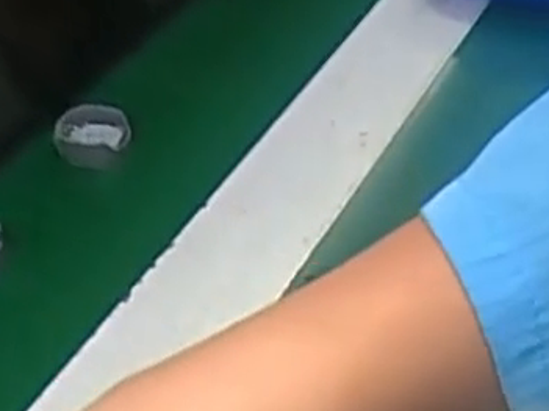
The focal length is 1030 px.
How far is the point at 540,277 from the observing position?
0.248 m

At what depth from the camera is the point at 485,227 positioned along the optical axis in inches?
10.01

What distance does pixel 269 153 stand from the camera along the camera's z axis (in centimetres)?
40.9

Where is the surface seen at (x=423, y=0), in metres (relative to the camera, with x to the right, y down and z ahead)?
(0.070, -0.097, 0.486)

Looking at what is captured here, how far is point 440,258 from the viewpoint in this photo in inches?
10.07

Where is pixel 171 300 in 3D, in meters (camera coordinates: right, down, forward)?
(-0.034, 0.032, 0.359)

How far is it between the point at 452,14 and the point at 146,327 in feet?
0.731

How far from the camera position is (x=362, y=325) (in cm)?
23.9

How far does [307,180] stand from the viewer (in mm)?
404

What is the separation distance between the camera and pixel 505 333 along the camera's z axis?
0.823 ft

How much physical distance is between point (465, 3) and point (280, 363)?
29.9 centimetres

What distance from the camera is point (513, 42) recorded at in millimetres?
452

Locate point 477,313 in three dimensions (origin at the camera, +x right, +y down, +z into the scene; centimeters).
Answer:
(5.0, 2.6, 24.9)

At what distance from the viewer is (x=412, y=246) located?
26.6cm
